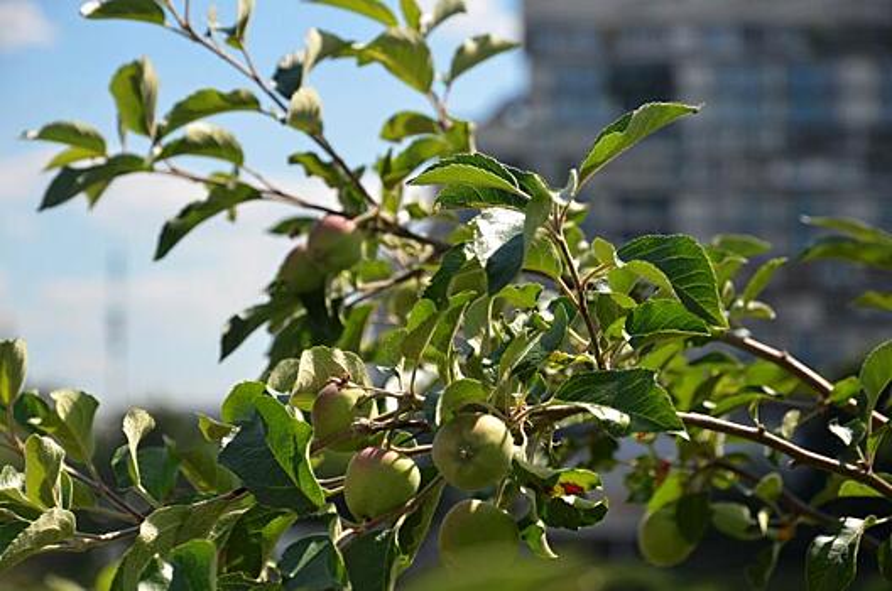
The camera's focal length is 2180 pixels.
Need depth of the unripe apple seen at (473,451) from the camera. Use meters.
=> 1.112
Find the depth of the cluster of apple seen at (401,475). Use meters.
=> 1.156
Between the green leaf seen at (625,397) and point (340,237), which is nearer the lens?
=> green leaf seen at (625,397)
